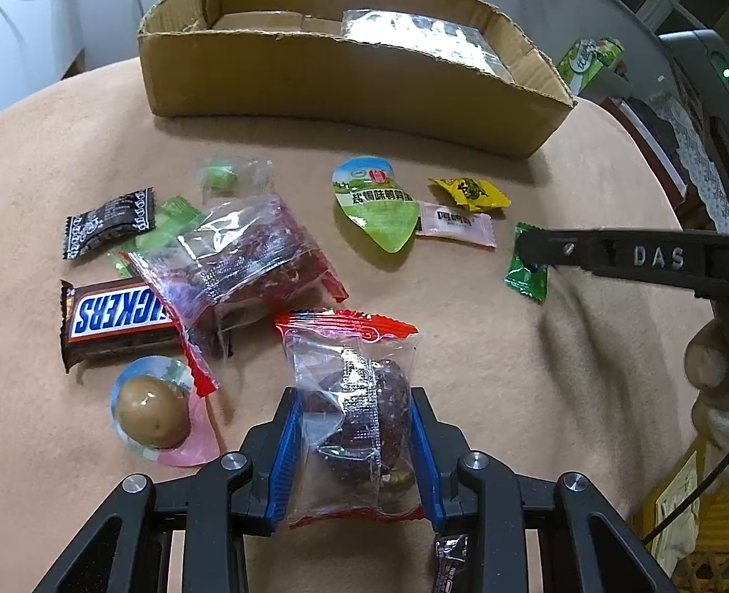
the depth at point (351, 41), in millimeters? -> 118 millimeters
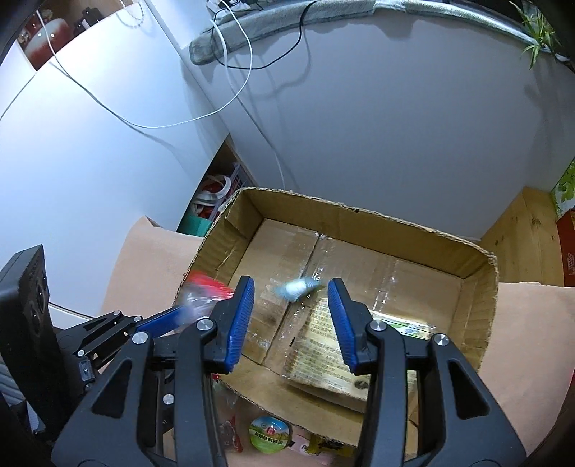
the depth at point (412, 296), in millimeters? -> 176 millimeters
